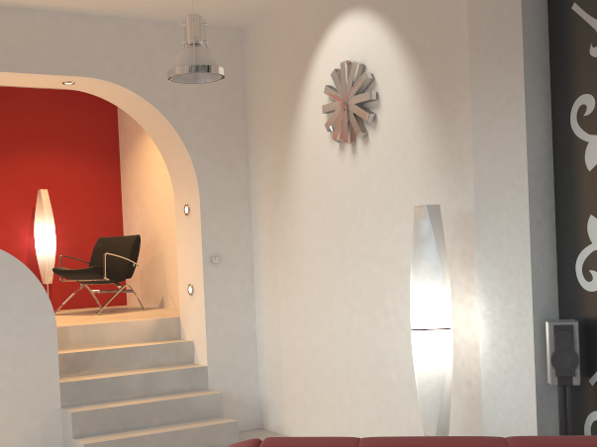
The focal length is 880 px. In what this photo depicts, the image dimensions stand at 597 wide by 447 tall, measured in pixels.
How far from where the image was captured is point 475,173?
516cm

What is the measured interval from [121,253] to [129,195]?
1.13m

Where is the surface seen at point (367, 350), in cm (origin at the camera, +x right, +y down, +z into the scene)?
(50, 92, 635)

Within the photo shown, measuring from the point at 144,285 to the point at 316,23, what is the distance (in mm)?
4113

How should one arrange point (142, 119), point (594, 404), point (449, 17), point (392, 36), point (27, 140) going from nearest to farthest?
point (594, 404), point (449, 17), point (392, 36), point (142, 119), point (27, 140)

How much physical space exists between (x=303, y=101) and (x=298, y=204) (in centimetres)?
81

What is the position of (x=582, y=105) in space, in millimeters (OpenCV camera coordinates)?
(1487, -616, 4788)

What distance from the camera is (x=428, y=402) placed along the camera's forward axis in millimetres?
5176

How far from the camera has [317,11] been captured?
681 cm

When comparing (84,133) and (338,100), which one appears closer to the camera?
(338,100)

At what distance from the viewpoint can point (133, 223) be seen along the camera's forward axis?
392 inches

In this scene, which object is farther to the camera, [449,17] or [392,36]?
[392,36]

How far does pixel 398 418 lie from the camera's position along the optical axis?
6.07 meters

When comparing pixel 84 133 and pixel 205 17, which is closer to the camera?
pixel 205 17

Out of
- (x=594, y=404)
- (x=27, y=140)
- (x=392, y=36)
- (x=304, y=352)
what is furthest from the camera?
(x=27, y=140)

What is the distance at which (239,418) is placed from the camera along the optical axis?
753 cm

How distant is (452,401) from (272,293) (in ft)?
7.35

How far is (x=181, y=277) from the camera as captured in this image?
25.5 feet

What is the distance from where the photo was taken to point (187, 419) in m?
6.99

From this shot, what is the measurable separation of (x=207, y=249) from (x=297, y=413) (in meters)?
1.57

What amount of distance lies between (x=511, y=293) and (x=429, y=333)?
1.73ft

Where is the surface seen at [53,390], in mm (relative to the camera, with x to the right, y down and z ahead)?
(-1899, 1294, 6649)

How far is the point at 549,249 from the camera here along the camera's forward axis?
4.91 m
